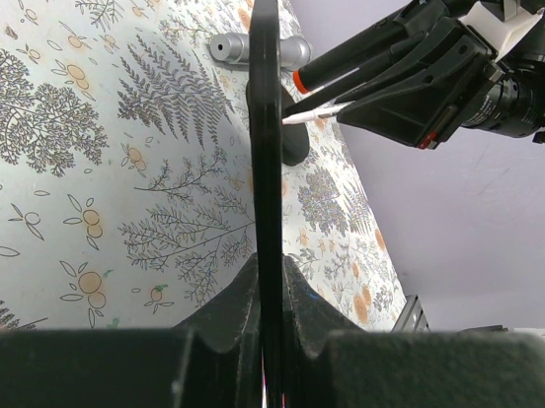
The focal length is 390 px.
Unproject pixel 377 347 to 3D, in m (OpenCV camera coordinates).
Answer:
(0.009, 0.012, 0.032)

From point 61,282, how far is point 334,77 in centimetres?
40.0

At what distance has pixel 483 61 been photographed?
1.010 feet

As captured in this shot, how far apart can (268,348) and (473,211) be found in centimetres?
68.5

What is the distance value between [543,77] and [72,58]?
40.8cm

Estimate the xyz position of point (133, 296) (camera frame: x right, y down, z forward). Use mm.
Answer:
(-78, 52, 217)

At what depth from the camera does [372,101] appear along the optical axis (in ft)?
1.11

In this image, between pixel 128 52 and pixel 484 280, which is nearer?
pixel 128 52

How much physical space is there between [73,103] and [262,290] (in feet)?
0.65

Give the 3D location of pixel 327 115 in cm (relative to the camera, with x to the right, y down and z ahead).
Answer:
(4.9, -7.9, 34.9)

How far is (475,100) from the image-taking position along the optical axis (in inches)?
12.88

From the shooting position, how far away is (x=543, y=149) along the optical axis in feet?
2.04

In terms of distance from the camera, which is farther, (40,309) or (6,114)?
(6,114)

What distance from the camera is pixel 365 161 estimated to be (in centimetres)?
75.9

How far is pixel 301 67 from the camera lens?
1.649ft

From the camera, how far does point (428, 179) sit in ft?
2.33

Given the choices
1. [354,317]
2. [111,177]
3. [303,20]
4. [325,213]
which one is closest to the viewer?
[111,177]

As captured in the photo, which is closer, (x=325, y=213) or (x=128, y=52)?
(x=128, y=52)

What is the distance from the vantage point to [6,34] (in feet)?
0.69

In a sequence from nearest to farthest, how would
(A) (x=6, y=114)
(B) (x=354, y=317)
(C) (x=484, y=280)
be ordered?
(A) (x=6, y=114), (B) (x=354, y=317), (C) (x=484, y=280)

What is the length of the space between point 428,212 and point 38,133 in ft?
2.17

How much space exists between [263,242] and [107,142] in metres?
0.19

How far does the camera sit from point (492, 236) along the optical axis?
2.205 feet
